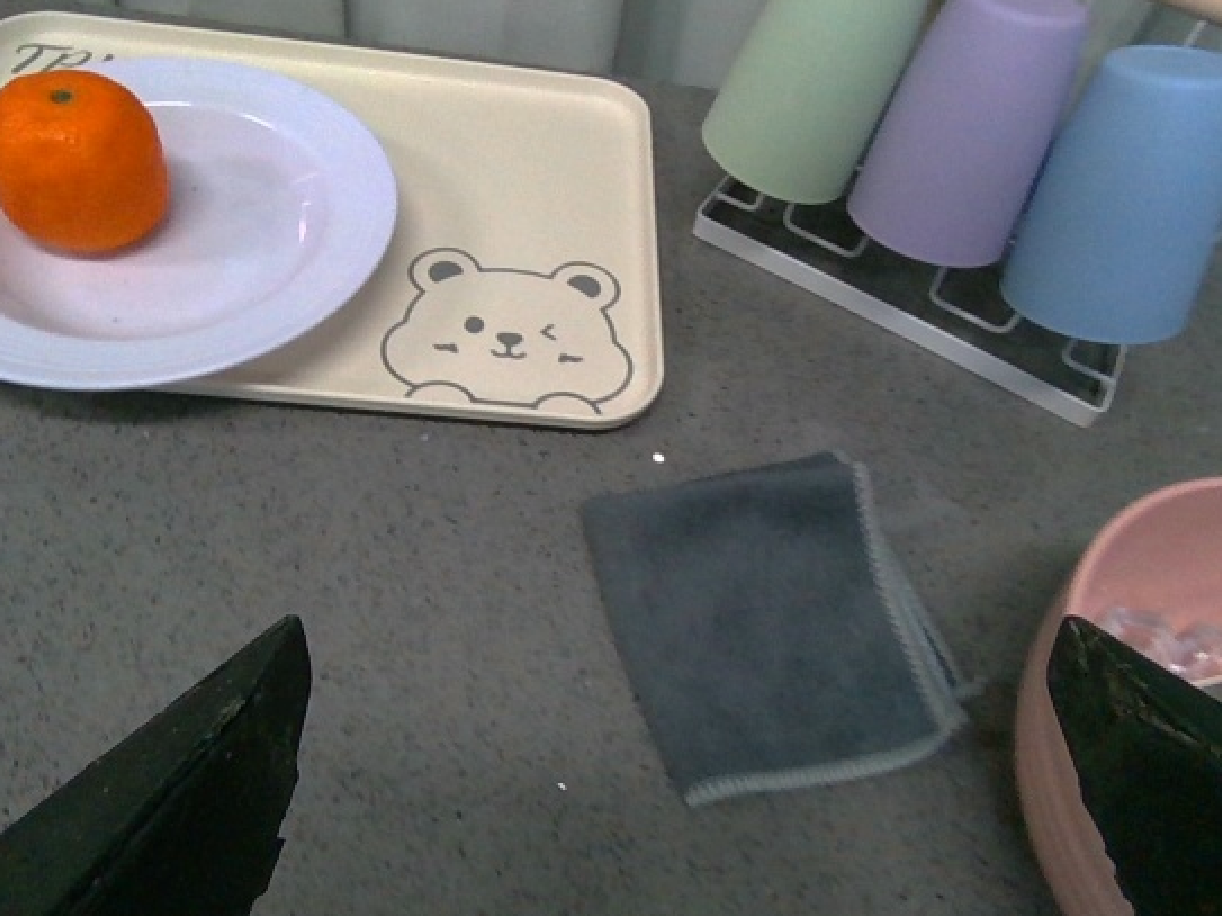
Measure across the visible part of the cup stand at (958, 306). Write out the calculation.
True size ≈ 23.2 cm
Edges: (716, 187), (1115, 384)
Size in pixels = √((1115 − 716)² + (384 − 187)²) = 445 px
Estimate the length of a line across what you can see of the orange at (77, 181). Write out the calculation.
True size ≈ 7.7 cm
Edges: (58, 71), (91, 253)
Size in pixels = √((91 − 58)² + (253 − 71)²) = 185 px
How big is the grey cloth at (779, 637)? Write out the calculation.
True size ≈ 12.3 cm
Edges: (739, 473), (816, 783)
Size in pixels = √((816 − 739)² + (783 − 473)²) = 319 px
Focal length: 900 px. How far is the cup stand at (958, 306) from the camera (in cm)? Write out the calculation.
Distance from the camera = focal length × true size ÷ size in pixels = 900 × 23.2 ÷ 445 = 46.9 cm
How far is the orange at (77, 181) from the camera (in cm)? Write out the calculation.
Distance from the camera = focal length × true size ÷ size in pixels = 900 × 7.7 ÷ 185 = 37.5 cm
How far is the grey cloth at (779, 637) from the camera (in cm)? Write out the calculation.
Distance from the camera = focal length × true size ÷ size in pixels = 900 × 12.3 ÷ 319 = 34.7 cm
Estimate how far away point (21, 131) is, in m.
0.366
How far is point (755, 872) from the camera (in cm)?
29.6
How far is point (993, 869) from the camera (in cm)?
30.5
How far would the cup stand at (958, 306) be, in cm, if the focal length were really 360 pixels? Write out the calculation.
Distance from the camera = focal length × true size ÷ size in pixels = 360 × 23.2 ÷ 445 = 18.8 cm
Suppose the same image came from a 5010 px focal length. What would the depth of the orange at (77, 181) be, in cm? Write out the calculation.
Distance from the camera = focal length × true size ÷ size in pixels = 5010 × 7.7 ÷ 185 = 208.5 cm
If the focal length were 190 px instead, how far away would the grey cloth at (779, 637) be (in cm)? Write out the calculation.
Distance from the camera = focal length × true size ÷ size in pixels = 190 × 12.3 ÷ 319 = 7.3 cm
